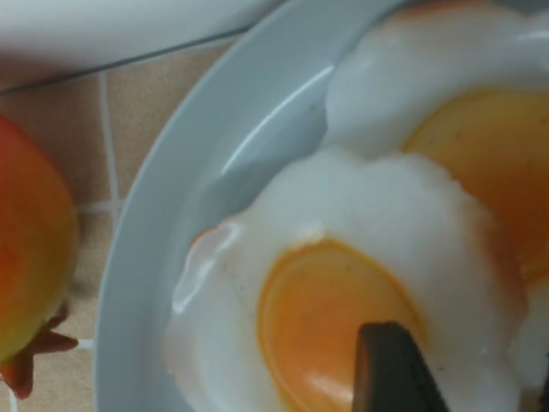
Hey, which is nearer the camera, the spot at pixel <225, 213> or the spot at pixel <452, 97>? The spot at pixel <452, 97>.
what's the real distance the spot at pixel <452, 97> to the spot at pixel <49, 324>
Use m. 0.125 meters.
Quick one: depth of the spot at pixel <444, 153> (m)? 0.130 meters.
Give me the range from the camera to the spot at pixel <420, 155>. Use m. 0.129 meters.
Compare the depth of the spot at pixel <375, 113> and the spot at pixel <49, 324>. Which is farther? The spot at pixel <49, 324>.
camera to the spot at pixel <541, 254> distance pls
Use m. 0.127 meters.
